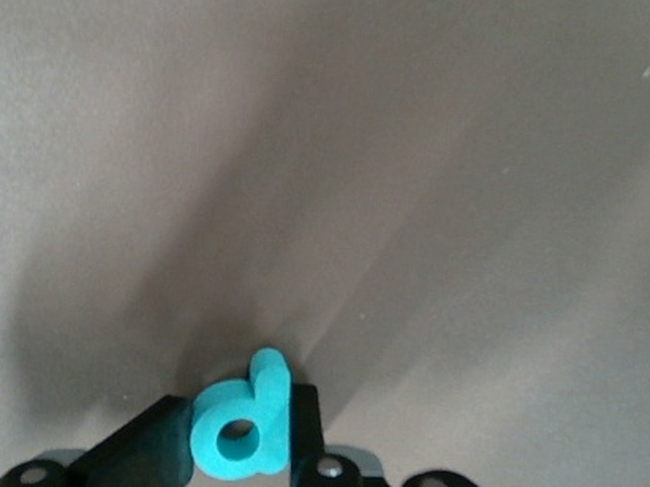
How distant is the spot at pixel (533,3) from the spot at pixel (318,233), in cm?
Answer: It's about 7.0 centimeters.
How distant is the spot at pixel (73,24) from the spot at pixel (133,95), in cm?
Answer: It's about 1.8 centimeters.
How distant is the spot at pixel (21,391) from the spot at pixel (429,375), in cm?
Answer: It's about 10.2 centimeters.
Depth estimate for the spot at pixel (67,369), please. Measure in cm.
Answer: Close to 14.3 centimeters.
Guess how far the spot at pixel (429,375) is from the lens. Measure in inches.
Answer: 6.5 inches, roughly.
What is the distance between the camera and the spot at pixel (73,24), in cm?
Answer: Its depth is about 11.6 centimeters.
